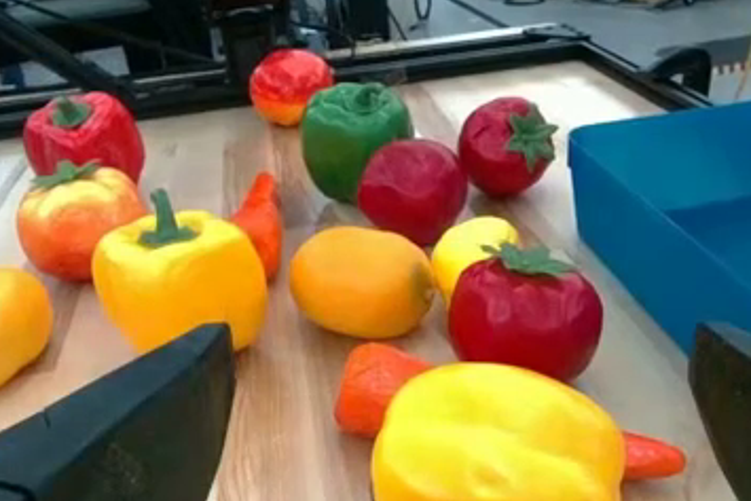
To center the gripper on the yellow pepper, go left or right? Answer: right
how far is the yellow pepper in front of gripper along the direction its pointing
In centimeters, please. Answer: 6.7
